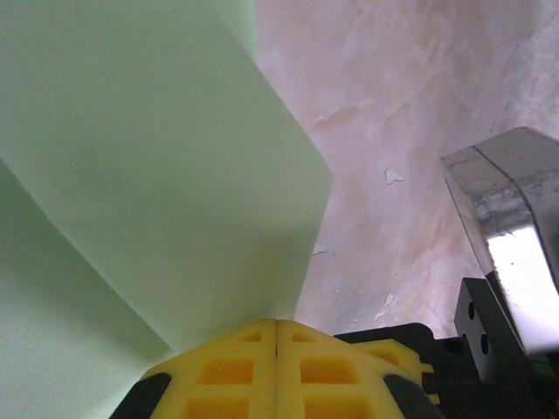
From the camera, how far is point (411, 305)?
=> about 21.0 centimetres
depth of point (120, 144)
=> about 7.1 centimetres
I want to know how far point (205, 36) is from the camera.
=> about 7.7 centimetres
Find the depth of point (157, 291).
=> about 8.5 centimetres
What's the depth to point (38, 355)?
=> about 7.2 centimetres
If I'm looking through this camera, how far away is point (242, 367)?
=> about 7.2 centimetres
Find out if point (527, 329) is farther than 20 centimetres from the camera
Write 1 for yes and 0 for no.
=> 0
